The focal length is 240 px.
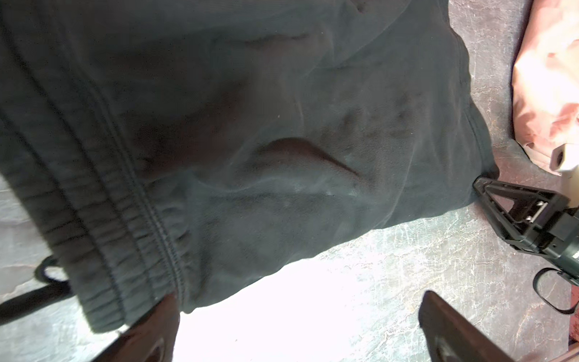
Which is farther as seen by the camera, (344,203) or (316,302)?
(316,302)

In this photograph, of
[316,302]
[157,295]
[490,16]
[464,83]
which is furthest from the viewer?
[490,16]

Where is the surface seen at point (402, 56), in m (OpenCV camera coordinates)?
(0.129, -0.132, 0.266)

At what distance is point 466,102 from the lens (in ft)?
1.080

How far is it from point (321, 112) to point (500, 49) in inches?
15.28

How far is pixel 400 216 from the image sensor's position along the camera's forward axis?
29.0 cm

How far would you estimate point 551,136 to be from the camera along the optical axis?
1.258 ft

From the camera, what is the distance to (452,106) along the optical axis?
0.997ft

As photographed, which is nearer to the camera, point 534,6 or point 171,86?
point 171,86

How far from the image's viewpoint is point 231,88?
7.20 inches

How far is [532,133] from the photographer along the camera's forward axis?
0.371 meters

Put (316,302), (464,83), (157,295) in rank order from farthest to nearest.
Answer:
1. (464,83)
2. (316,302)
3. (157,295)

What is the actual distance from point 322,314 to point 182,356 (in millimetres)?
135

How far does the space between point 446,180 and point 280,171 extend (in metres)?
0.238

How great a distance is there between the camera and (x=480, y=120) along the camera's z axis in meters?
0.340

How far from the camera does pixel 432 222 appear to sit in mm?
330

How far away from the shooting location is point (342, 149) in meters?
0.230

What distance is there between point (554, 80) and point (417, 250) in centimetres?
39.0

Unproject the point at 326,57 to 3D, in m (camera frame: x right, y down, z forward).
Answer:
(0.035, -0.107, 0.221)

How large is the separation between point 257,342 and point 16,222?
200 mm

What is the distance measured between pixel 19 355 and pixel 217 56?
22.8cm

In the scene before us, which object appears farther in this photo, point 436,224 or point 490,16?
point 490,16

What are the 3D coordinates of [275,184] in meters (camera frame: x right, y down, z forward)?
(-0.011, 0.002, 0.201)
